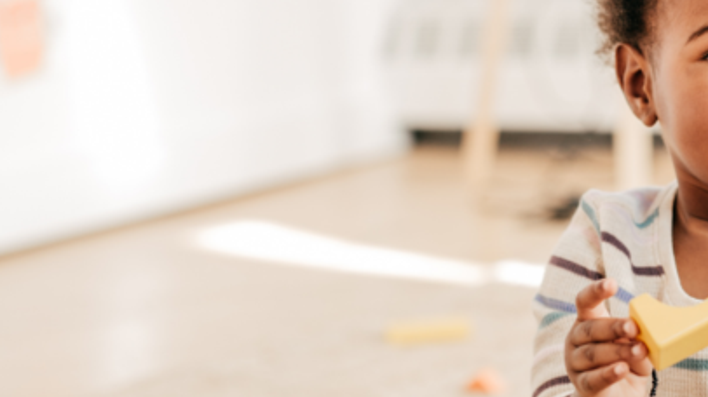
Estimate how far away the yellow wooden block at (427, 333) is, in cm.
175.8
